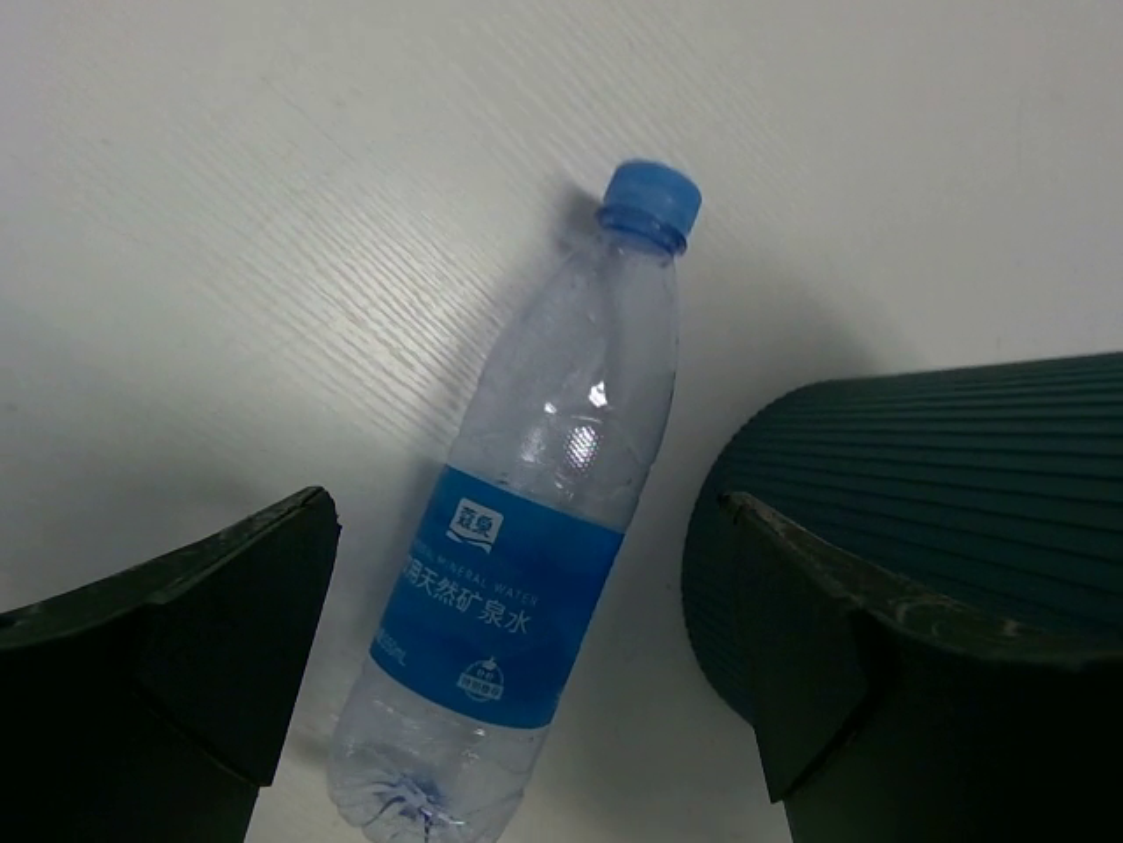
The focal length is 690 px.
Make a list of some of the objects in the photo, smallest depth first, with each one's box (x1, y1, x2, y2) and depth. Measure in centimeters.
- dark green ribbed cylinder: [683, 353, 1123, 710]; 17.1 cm
- clear plastic water bottle: [328, 162, 700, 843]; 19.8 cm

